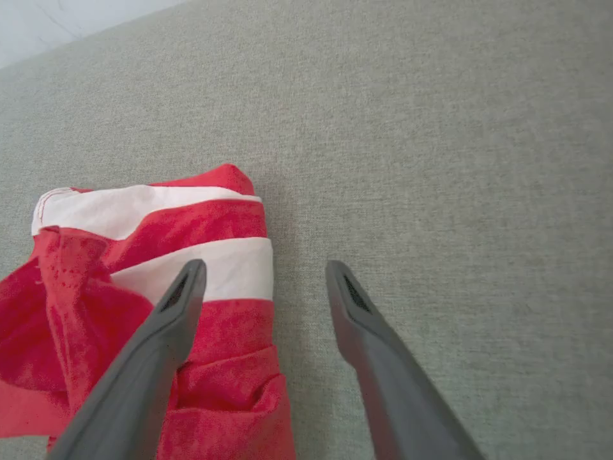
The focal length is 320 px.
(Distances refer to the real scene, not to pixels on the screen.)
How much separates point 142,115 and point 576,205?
27.5cm

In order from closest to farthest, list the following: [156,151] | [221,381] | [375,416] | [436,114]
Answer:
1. [375,416]
2. [221,381]
3. [436,114]
4. [156,151]

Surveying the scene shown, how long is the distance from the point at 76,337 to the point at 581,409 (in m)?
0.203

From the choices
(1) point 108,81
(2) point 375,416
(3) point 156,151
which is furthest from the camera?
(1) point 108,81

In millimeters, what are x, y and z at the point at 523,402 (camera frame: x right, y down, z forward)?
(86, 68, 133)

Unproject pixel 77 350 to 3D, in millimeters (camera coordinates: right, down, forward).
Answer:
(-94, 50, 117)

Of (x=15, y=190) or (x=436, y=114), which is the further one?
(x=15, y=190)

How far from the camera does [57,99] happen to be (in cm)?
28.1

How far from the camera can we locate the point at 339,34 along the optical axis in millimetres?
224

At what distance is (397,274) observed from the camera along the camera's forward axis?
156 mm

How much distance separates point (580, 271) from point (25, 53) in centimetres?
79.5

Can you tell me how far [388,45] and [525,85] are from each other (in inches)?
3.25

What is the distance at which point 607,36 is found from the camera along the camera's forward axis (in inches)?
7.28

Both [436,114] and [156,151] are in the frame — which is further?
[156,151]

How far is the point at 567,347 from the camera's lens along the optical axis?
0.447 feet

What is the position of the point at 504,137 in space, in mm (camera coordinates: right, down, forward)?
(99, -47, 170)

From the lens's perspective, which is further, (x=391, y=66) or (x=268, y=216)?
(x=391, y=66)

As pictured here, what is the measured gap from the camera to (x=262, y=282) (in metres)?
0.146

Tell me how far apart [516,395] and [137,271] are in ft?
0.574

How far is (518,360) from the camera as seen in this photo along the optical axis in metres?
0.138

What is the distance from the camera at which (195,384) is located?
12.7 centimetres

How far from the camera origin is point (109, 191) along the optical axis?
17.2 cm
